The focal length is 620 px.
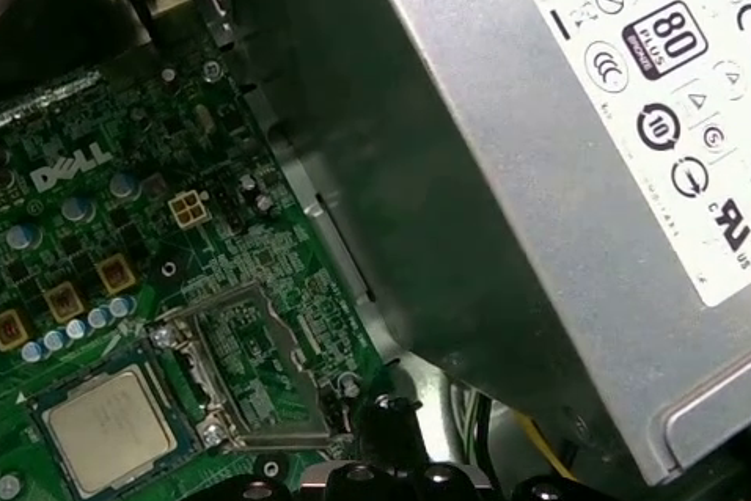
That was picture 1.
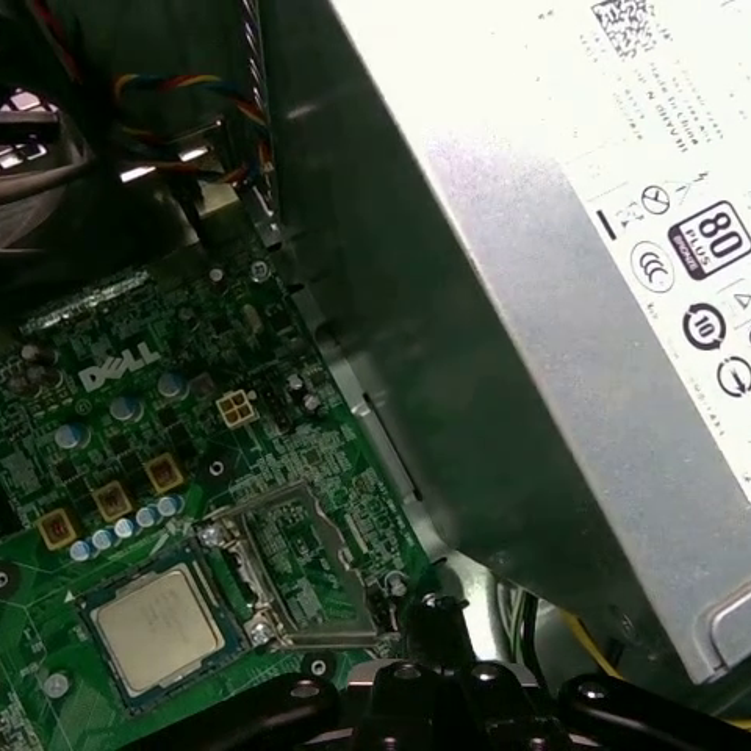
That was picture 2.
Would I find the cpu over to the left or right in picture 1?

left

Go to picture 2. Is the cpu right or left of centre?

left

